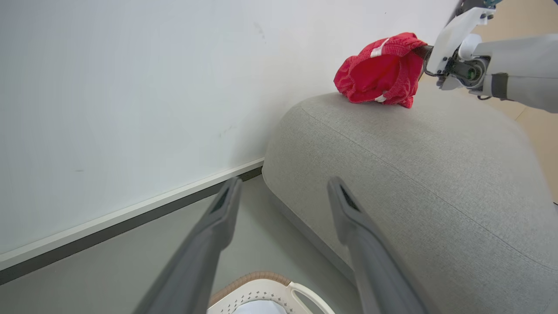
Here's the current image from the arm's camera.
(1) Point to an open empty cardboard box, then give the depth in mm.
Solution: No open empty cardboard box in view
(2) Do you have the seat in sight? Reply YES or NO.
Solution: YES
